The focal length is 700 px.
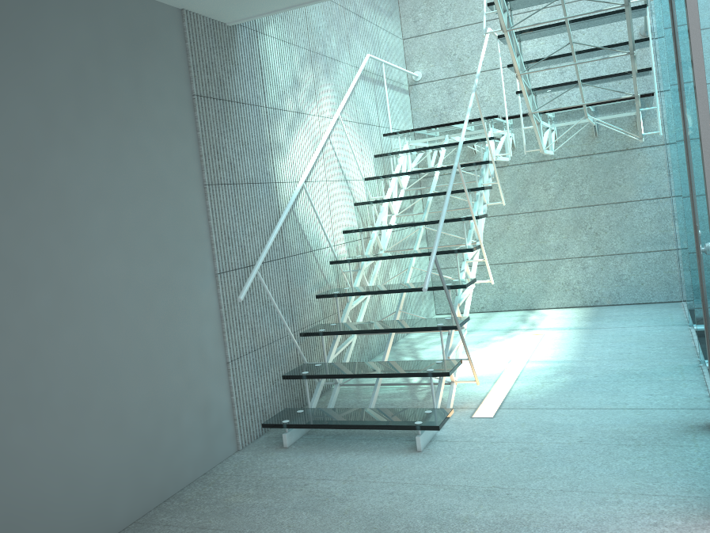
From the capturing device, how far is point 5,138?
84.7 inches

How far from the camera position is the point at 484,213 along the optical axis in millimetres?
4467

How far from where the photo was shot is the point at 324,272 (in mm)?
4195

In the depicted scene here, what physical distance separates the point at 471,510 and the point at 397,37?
4.48 metres

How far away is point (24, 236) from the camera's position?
2.20 metres

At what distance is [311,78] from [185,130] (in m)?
1.42

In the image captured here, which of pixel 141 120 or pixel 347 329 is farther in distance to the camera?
pixel 347 329

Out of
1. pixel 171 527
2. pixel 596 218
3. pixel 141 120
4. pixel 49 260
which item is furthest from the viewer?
pixel 596 218

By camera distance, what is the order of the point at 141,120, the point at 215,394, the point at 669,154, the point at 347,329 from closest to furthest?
the point at 141,120, the point at 215,394, the point at 347,329, the point at 669,154

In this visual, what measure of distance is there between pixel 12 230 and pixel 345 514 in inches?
56.4

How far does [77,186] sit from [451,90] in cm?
411

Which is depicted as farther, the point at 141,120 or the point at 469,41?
the point at 469,41

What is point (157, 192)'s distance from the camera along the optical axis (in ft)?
9.24

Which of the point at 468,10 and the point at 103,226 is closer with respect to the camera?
the point at 103,226

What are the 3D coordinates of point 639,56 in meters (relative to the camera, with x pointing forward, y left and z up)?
(5.34, -2.18, 1.61)

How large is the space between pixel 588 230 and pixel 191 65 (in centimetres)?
370

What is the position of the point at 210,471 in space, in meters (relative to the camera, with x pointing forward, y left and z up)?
(3.00, 0.61, -0.86)

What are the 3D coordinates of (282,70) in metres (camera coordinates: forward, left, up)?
(3.89, 0.41, 1.10)

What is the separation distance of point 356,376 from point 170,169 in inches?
49.2

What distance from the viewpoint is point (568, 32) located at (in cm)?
400

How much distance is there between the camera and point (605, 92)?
5.46 meters

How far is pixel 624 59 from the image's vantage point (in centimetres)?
538

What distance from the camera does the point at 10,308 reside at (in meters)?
2.14
